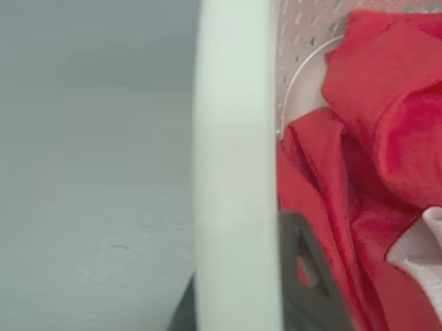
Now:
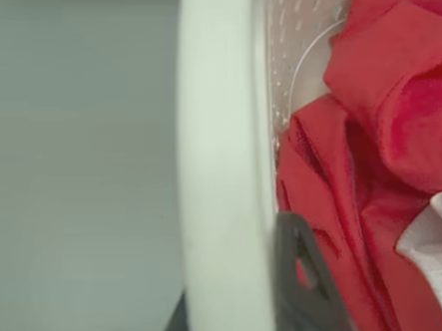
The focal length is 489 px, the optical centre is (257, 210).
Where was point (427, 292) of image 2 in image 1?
moved
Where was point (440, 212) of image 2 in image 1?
moved
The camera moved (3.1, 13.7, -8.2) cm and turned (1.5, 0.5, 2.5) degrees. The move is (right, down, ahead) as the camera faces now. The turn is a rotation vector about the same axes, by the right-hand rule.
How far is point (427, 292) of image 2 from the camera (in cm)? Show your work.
In image 1: it moved, so can't triangulate
Depth: about 14.0 cm
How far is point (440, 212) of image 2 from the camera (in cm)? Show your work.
In image 1: it moved, so can't triangulate
Depth: about 15.9 cm
